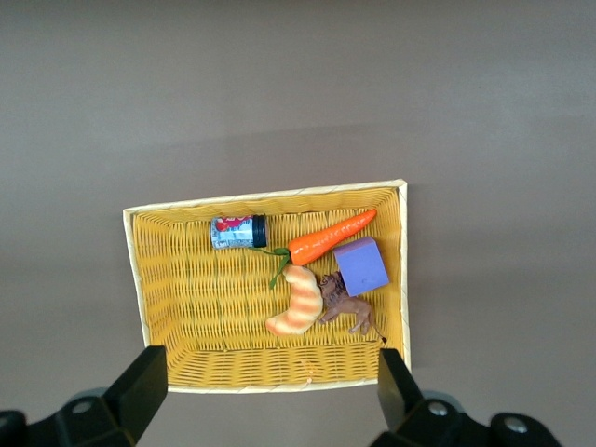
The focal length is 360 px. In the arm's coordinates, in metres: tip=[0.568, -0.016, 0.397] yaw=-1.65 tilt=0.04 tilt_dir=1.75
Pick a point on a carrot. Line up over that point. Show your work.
Carrot: at (307, 247)
Where the gripper would land: (301, 231)
Error right in the picture ≈ 0.009 m
Error up in the picture ≈ -0.018 m
Picture right, in the arm's axes = (cos(yaw), sin(yaw)) = (cos(-1.65), sin(-1.65)) = (-0.079, -0.997)
Picture up, in the arm's axes = (-sin(yaw), cos(yaw)) = (0.997, -0.079)
Move = error right × picture right + error up × picture up = 0.009 × (-0.079, -0.997) + (-0.018) × (0.997, -0.079) = (-0.019, -0.008) m
New position = tip + move = (0.568, -0.016) + (-0.019, -0.008) = (0.549, -0.024) m
Length of the move = √((-0.019)² + (-0.008)²) = 0.021 m
Lined up already (within 0.02 m)? 0.021 ≥ 0.02, so no
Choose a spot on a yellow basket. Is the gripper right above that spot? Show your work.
Yellow basket: at (208, 302)
Where the gripper would land: (301, 231)
Error right in the picture ≈ -0.151 m
Error up in the picture ≈ -0.112 m
Picture right, in the arm's axes = (cos(yaw), sin(yaw)) = (cos(-1.65), sin(-1.65)) = (-0.079, -0.997)
Picture up, in the arm's axes = (-sin(yaw), cos(yaw)) = (0.997, -0.079)
Move = error right × picture right + error up × picture up = -0.151 × (-0.079, -0.997) + (-0.112) × (0.997, -0.079) = (-0.100, 0.159) m
New position = tip + move = (0.568, -0.016) + (-0.100, 0.159) = (0.468, 0.143) m
Length of the move = √((-0.100)² + 0.159²) = 0.188 m
Lined up (within 0.02 m)? 0.188 ≥ 0.02, so no
